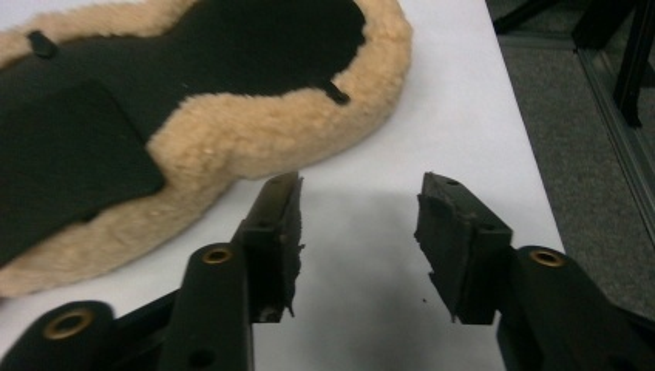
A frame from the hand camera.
[INFO] closer: the spot at pixel column 291, row 339 or the spot at pixel column 521, row 292: The spot at pixel column 521, row 292.
[INFO] depth to the spot at pixel column 147, row 336: 63 mm.
[INFO] the spot at pixel column 144, row 45/the spot at pixel column 79, row 112 farther from lens: The spot at pixel column 144, row 45.
